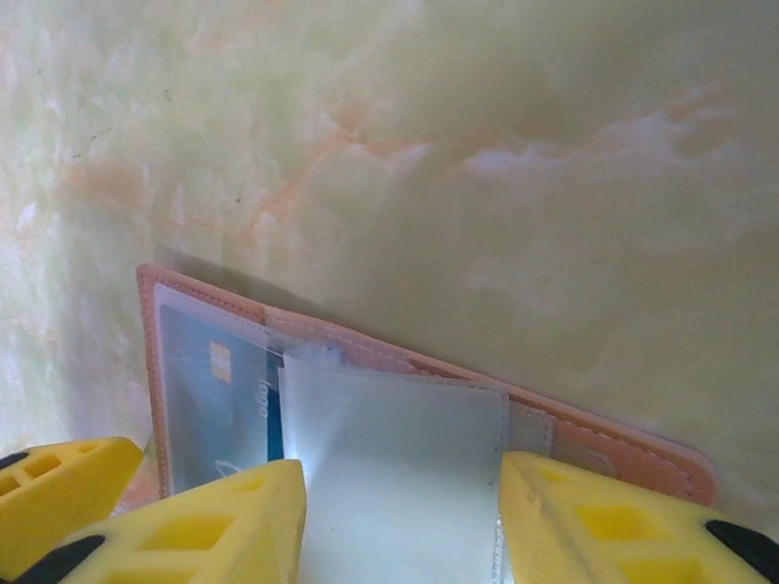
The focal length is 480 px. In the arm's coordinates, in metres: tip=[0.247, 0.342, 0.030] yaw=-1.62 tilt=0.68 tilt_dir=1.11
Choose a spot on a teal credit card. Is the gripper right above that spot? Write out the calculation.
Teal credit card: pixel (220, 376)
Spot straight below the gripper: (429, 456)
Offset right in the image ≈ -0.066 m
Offset up in the image ≈ 0.007 m
Image right, in the arm's axes = (cos(yaw), sin(yaw)) = (cos(-1.62), sin(-1.62)) = (-0.049, -0.999)
Image up, in the arm's axes = (-sin(yaw), cos(yaw)) = (0.999, -0.049)
Move = offset right × image right + offset up × image up = -0.066 × (-0.049, -0.999) + 0.007 × (0.999, -0.049) = (0.010, 0.066) m
Target = tip + move = (0.247, 0.342) + (0.010, 0.066) = (0.257, 0.408) m
Distance to move = √(0.010² + 0.066²) = 0.067 m
Lined up (within 0.02 m)? 0.067 ≥ 0.02, so no
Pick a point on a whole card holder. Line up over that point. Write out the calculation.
Whole card holder: pixel (586, 441)
Spot straight below the gripper: (429, 456)
Offset right in the image ≈ 0.030 m
Offset up in the image ≈ 0.009 m
Image right, in the arm's axes = (cos(yaw), sin(yaw)) = (cos(-1.62), sin(-1.62)) = (-0.049, -0.999)
Image up, in the arm's axes = (-sin(yaw), cos(yaw)) = (0.999, -0.049)
Move = offset right × image right + offset up × image up = 0.030 × (-0.049, -0.999) + 0.009 × (0.999, -0.049) = (0.008, -0.030) m
Target = tip + move = (0.247, 0.342) + (0.008, -0.030) = (0.255, 0.312) m
Distance to move = √(0.008² + (-0.030)²) = 0.031 m
Lined up before the move (within 0.02 m)? 0.031 ≥ 0.02, so no
